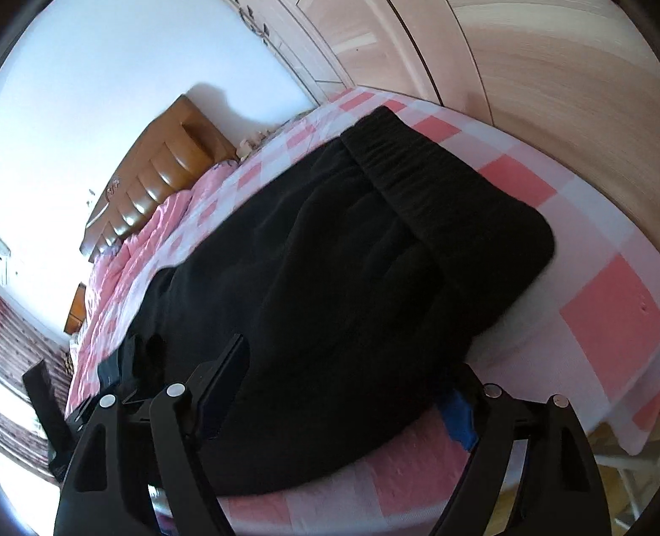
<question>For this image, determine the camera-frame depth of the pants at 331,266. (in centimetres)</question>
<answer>It's roughly 15.5 centimetres from the lens.</answer>
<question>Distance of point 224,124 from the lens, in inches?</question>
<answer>Maybe 59.7 inches.</answer>
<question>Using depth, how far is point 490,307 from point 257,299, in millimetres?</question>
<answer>Roughly 152 millimetres.</answer>
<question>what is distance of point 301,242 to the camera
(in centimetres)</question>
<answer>I'd say 16.9 centimetres.</answer>
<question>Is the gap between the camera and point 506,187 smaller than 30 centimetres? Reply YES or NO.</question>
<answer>YES</answer>
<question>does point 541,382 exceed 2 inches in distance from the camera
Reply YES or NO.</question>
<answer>YES</answer>
